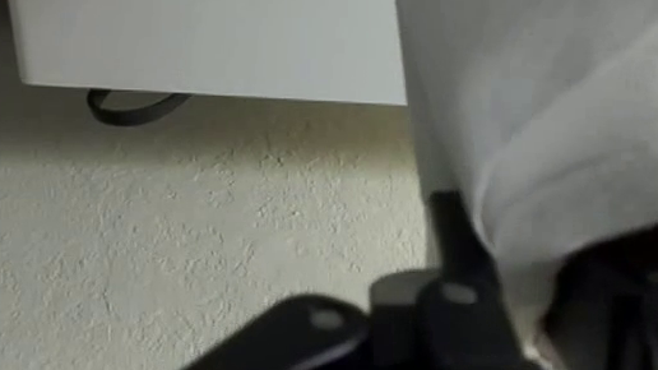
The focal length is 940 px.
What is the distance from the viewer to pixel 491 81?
0.439ft

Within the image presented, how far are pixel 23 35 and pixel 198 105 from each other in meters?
0.223

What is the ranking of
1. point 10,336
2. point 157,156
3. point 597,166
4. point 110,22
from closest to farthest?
point 597,166, point 110,22, point 10,336, point 157,156

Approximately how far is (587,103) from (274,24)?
14.43 inches

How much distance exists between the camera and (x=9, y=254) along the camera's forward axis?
58.7 centimetres

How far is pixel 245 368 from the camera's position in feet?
0.361

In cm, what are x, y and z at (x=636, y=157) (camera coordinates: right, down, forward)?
(4.0, -0.4, 12.1)

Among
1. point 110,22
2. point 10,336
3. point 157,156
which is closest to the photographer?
point 110,22

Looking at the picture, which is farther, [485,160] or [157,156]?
[157,156]

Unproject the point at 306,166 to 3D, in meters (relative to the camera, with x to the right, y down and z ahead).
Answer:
(-0.016, -0.013, 0.660)

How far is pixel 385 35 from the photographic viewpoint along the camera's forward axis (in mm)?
487

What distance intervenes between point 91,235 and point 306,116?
181 mm

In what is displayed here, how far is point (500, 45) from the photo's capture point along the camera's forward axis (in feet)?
0.441

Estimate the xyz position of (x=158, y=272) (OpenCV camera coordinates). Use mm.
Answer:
(-107, 55, 592)

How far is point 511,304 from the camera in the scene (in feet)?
0.507

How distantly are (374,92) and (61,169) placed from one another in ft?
0.789

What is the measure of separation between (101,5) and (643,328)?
1.267 ft

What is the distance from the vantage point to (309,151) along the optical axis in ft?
2.198

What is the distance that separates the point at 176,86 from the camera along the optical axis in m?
0.503

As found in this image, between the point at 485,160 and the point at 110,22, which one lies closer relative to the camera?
the point at 485,160

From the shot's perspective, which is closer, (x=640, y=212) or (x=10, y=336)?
(x=640, y=212)

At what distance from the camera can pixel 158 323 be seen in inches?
22.42
